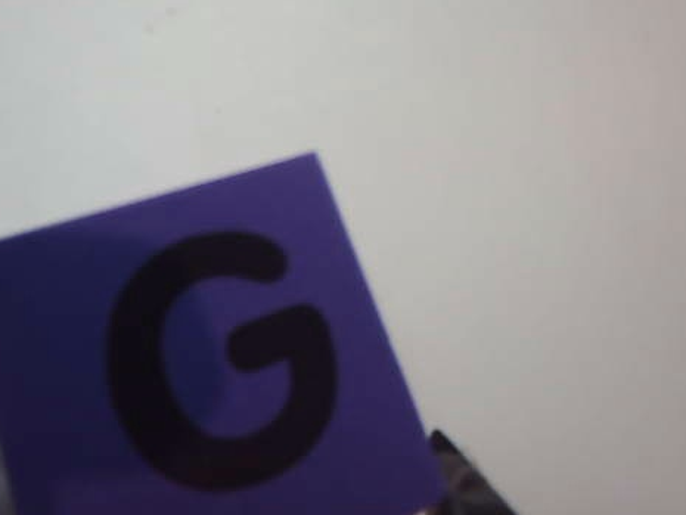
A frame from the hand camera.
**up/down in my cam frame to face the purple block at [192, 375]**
up

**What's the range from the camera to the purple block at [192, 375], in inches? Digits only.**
3.2

